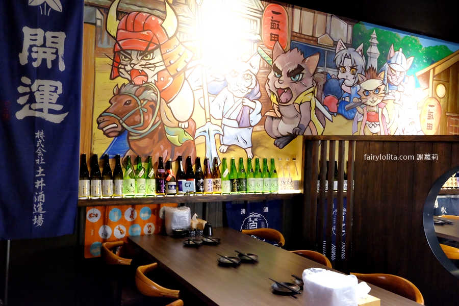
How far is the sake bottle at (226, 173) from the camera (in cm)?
326.1
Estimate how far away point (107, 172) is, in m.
2.87
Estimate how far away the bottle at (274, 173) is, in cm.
356.8
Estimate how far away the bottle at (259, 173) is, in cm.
349.4
